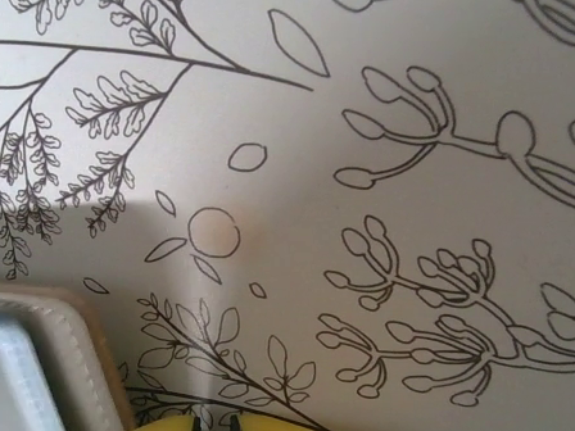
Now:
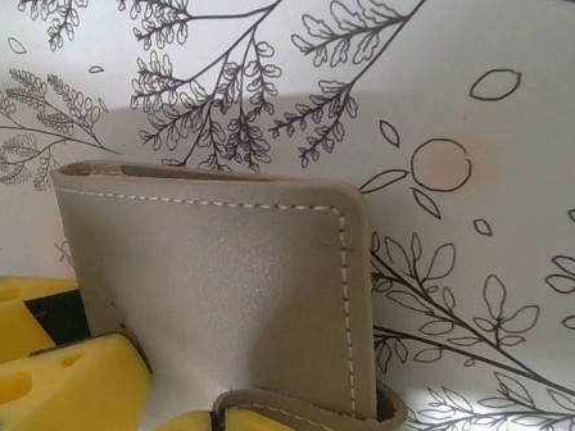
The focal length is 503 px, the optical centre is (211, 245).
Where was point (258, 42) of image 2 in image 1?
[36, 114]
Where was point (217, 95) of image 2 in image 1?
[2, 166]
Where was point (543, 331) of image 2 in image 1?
[322, 386]
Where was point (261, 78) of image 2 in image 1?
[42, 149]
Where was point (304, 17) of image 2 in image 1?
[75, 90]
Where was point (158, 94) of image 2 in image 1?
out of view
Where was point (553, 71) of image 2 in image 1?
[291, 146]
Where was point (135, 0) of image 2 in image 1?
out of view
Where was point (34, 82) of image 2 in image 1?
out of view
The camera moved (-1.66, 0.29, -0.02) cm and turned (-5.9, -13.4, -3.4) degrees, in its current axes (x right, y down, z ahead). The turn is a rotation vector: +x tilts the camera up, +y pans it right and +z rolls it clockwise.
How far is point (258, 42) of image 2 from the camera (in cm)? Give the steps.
Same point in image 1: (36, 114)
Lens distortion: small
Without the rotation = (36, 114) rotated by (5.9, 13.4, 3.4) degrees = (166, 58)
Shift in x = 166 - 258 = -92 px
Pixels from centre = 166 - 211 = -45 px
Depth = (focal length · move right - pixels from centre · move ahead) / shift = (503 · (-1.66) - (-45) · (-0.02)) / (-92) = (-834.98 - 0.9) / (-92) = -835.88 / (-92) = 9.1 cm
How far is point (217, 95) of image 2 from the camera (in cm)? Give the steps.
Same point in image 1: (2, 166)
Lens distortion: small
Without the rotation = (2, 166) rotated by (5.9, 13.4, 3.4) degrees = (133, 110)
Shift in x = 133 - 217 = -84 px
Pixels from centre = 133 - 211 = -78 px
Depth = (focal length · move right - pixels from centre · move ahead) / shift = (503 · (-1.66) - (-78) · (-0.02)) / (-84) = (-834.98 - 1.56) / (-84) = -836.54 / (-84) = 10.0 cm
